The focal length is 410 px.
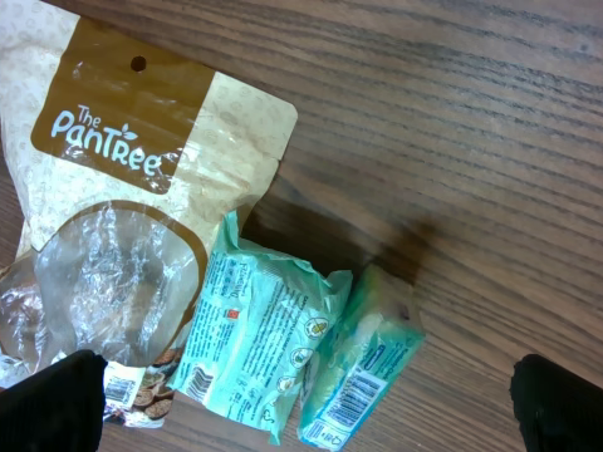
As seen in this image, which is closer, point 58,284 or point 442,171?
point 442,171

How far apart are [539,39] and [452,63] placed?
36mm

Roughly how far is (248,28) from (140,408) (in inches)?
9.16

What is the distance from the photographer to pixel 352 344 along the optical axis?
0.567ft

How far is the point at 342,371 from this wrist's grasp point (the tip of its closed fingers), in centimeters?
8.6

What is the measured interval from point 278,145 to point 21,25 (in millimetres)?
137

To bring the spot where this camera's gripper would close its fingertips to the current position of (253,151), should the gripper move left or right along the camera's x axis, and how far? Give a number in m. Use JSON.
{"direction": "left", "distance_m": 0.028}

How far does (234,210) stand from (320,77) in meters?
0.080

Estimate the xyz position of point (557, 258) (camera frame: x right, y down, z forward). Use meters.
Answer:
(0.123, 0.015, 0.189)

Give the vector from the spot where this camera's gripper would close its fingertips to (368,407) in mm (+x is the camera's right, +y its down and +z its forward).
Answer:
(26, 46, 83)

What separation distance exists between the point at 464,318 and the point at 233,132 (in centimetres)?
15.0

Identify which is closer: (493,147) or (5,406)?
(5,406)

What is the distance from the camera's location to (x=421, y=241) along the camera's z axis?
20.3 cm

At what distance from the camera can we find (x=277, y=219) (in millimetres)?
220

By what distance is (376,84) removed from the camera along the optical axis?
7.48 inches

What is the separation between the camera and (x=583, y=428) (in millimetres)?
70

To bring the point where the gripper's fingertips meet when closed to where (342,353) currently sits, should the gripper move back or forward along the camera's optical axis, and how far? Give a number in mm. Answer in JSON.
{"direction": "forward", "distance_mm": 82}

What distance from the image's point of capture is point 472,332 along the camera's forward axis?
0.208 m

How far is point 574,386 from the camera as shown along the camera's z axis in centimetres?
7.3

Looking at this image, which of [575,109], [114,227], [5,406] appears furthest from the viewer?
[114,227]

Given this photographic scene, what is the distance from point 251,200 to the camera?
0.699 ft

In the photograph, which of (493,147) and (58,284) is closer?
(493,147)

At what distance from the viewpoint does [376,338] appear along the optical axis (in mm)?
166

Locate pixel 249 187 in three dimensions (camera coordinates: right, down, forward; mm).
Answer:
(-26, -19, 206)

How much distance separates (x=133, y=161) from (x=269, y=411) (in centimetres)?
15.0

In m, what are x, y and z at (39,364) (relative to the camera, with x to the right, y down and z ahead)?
(-0.151, 0.080, 0.240)

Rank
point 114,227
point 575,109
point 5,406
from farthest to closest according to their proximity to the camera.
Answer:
point 114,227 → point 575,109 → point 5,406
